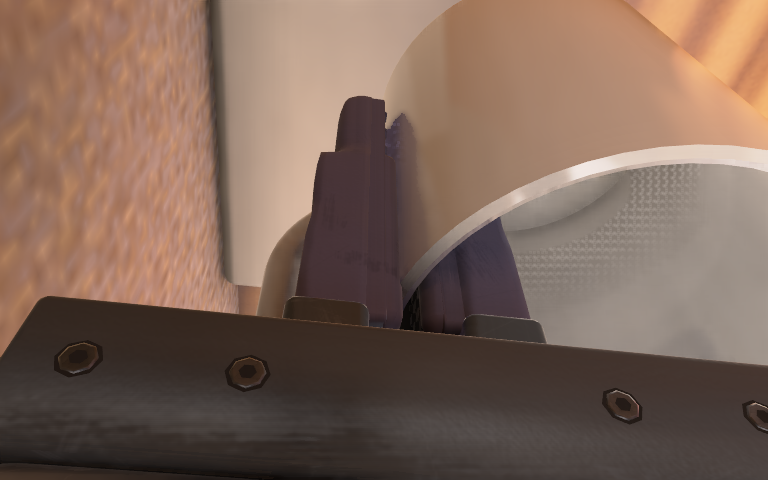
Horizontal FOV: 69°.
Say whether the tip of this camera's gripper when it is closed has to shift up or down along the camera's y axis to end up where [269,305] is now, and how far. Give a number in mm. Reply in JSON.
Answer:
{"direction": "down", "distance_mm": 41}

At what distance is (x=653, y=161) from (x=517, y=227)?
11.8cm

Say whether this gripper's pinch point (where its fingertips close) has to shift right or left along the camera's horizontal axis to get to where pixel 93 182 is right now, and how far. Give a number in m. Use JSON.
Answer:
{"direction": "left", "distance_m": 0.081}

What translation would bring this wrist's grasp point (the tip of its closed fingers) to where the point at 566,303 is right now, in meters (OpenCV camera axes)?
(0.052, 0.044, 0.017)

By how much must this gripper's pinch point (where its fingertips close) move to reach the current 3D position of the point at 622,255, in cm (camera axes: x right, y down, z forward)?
(6.9, 2.9, 1.7)

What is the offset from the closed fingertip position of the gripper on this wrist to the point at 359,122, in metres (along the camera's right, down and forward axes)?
(-0.008, -0.002, -0.022)

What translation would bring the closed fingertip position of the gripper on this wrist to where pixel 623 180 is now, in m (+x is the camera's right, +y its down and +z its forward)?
(0.075, 0.006, 0.029)

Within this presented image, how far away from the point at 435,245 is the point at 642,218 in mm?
107

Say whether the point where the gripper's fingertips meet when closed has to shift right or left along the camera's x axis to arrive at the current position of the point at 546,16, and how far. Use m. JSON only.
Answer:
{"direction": "right", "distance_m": 0.032}

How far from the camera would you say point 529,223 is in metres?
0.194

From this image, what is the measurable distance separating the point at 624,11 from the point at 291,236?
0.102 metres

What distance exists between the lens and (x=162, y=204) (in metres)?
0.212

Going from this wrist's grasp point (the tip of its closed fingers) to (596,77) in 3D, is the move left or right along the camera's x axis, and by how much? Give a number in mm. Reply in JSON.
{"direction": "right", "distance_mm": 34}

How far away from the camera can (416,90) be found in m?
0.130

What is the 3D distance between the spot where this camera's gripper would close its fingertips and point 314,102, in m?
0.131

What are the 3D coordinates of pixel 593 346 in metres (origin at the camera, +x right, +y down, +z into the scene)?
(0.058, 0.030, 0.155)

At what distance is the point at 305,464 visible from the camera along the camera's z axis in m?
0.054

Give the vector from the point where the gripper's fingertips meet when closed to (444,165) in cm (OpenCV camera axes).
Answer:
(0.8, 1.2, -5.2)

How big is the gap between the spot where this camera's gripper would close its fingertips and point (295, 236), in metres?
0.038

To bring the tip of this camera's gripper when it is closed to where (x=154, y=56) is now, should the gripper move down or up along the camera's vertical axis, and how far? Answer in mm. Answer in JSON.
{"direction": "up", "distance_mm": 36}
